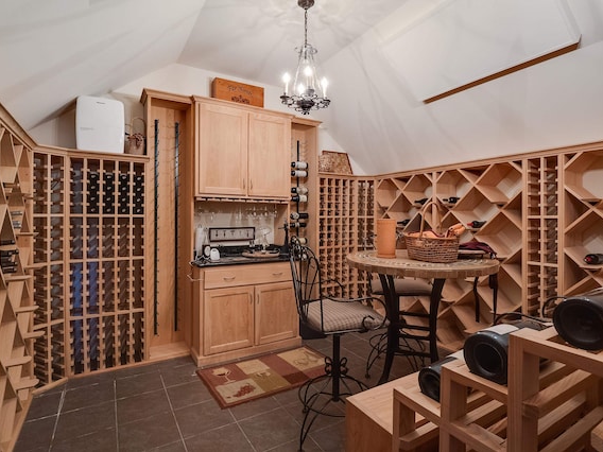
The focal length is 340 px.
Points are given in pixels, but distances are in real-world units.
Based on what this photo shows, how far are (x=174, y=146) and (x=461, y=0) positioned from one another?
255 cm

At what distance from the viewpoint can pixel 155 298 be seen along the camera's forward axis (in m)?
3.11

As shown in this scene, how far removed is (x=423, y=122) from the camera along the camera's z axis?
10.2 feet

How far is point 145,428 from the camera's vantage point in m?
2.01

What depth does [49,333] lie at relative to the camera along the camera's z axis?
8.18 ft

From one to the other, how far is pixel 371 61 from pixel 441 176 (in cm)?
126

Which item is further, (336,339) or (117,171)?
(117,171)

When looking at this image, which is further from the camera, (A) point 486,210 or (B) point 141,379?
(A) point 486,210

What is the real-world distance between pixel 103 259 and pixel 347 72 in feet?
8.92

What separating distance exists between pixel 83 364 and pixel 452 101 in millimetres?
3676

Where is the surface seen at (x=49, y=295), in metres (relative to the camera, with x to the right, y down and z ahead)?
(-1.84, 0.51, 2.48)

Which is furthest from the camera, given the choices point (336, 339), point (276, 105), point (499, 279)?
point (276, 105)

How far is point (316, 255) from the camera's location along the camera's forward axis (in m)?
3.79

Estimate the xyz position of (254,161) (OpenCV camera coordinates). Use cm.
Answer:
(-45, -61, 323)

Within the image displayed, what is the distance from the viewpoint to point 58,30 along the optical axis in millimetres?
1679

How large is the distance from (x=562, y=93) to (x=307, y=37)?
6.35 ft

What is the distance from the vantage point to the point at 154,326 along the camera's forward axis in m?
3.15

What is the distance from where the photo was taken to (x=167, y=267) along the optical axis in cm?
318

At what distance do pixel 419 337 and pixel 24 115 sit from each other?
312cm

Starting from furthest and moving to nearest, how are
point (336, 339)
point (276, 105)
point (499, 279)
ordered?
point (276, 105), point (499, 279), point (336, 339)

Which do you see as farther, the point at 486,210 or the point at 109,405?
the point at 486,210

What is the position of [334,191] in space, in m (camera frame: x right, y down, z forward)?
(0.39, -0.40, 3.93)

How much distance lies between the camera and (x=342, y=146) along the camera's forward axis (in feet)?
13.8
